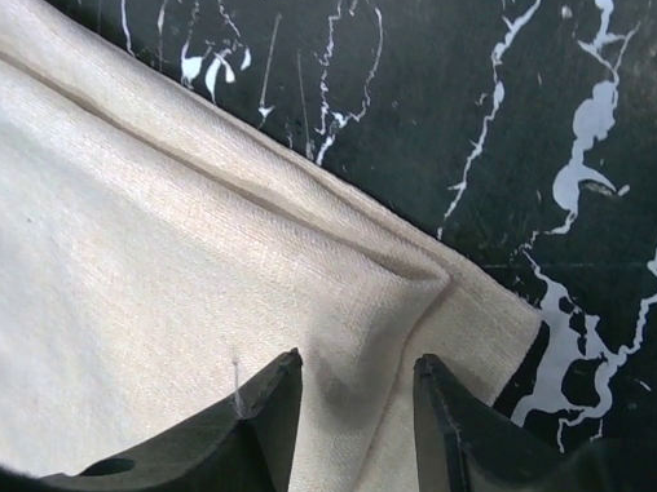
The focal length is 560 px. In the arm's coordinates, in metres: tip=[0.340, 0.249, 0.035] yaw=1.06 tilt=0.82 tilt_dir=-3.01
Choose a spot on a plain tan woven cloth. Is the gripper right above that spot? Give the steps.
Plain tan woven cloth: at (166, 253)
Where the gripper would land: (368, 356)
Gap right in the image ≈ -0.081 m
Gap up in the image ≈ 0.022 m
Image right, in the arm's axes = (cos(yaw), sin(yaw)) = (cos(1.06), sin(1.06)) = (0.489, 0.872)
Image up, in the arm's axes = (-sin(yaw), cos(yaw)) = (-0.872, 0.489)
Move = gap right * image right + gap up * image up = -0.081 * (0.489, 0.872) + 0.022 * (-0.872, 0.489) = (-0.059, -0.060) m
Target = tip + move = (0.340, 0.249) + (-0.059, -0.060) = (0.281, 0.189) m
Length of the move = sqrt((-0.059)^2 + (-0.060)^2) = 0.084 m
Lined up (within 0.02 m)? 0.084 >= 0.02, so no
